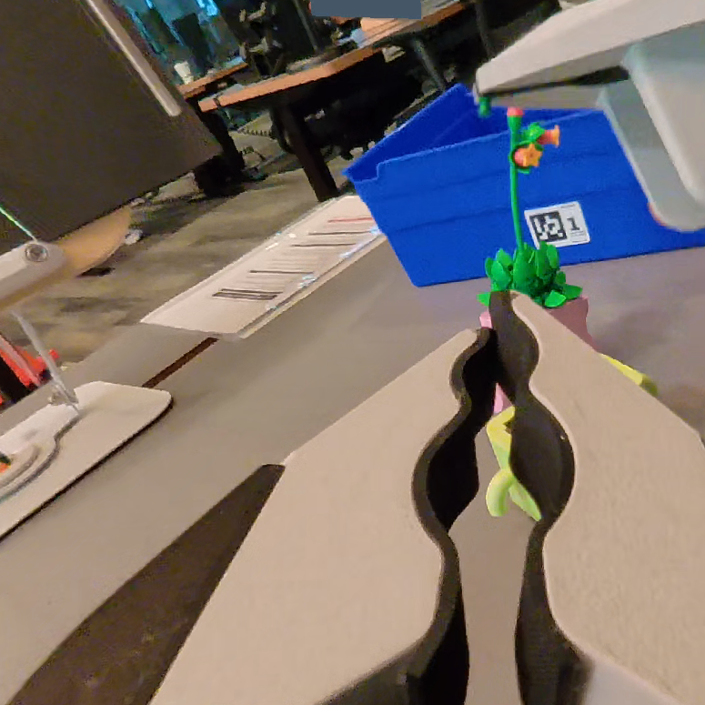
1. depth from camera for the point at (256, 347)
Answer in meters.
0.618 m.
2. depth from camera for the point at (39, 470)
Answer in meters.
0.570 m.
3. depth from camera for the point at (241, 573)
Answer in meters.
0.081 m.
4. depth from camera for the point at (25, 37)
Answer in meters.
0.528 m.
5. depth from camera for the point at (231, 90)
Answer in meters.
2.774 m.
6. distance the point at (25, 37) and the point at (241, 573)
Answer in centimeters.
53.1 cm.
